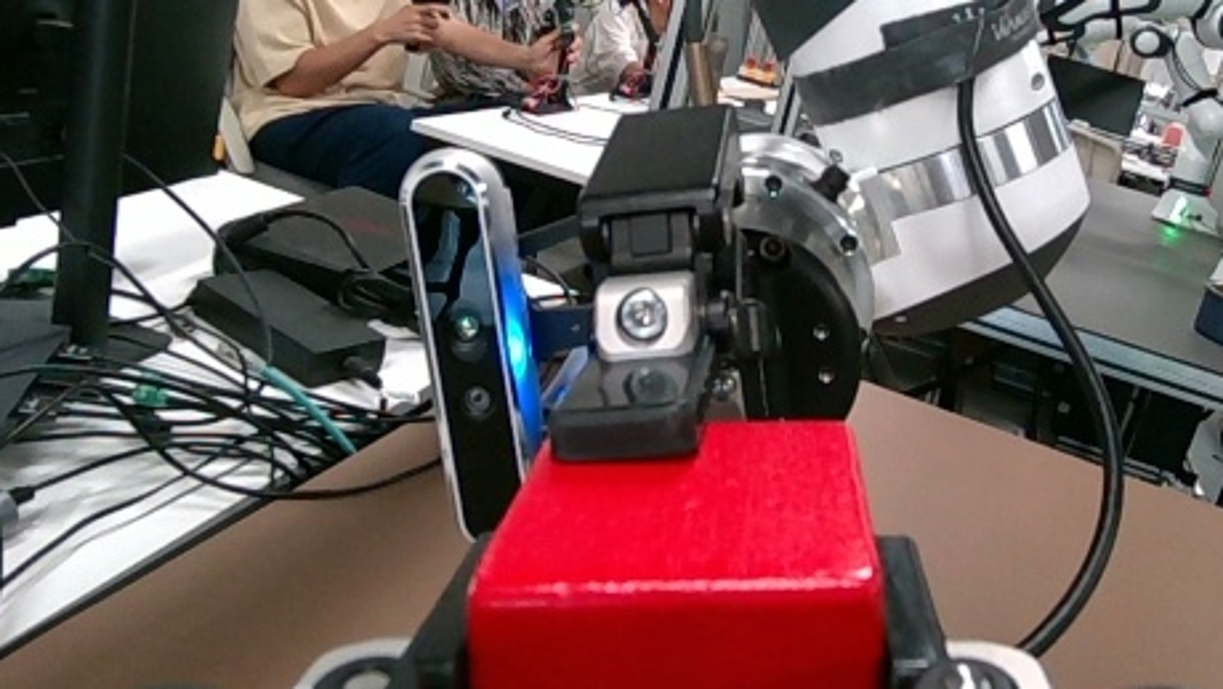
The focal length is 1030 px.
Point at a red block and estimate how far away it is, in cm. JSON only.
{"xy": [676, 615], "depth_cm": 11.3}
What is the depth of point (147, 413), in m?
0.77
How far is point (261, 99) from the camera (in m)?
2.56
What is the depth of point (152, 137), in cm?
98.9
